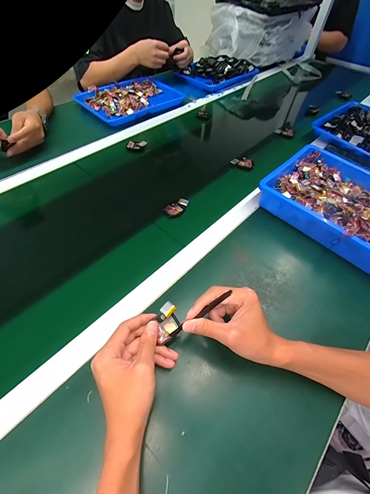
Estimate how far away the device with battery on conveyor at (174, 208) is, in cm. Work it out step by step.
Endpoints: (165, 213), (188, 201)
Real size: about 6.0 cm
Apparent size = sqrt((188 - 165)^2 + (213 - 201)^2) = 26 px
Focal length: about 230 px
Distance = focal length * real size / apparent size = 230 * 6.0 / 26 = 53.1 cm
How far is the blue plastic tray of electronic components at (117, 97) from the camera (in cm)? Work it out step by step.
Endpoints: (73, 99), (184, 95)
Real size: about 39.4 cm
Apparent size = sqrt((184 - 73)^2 + (99 - 95)^2) = 111 px
Distance = focal length * real size / apparent size = 230 * 39.4 / 111 = 81.6 cm
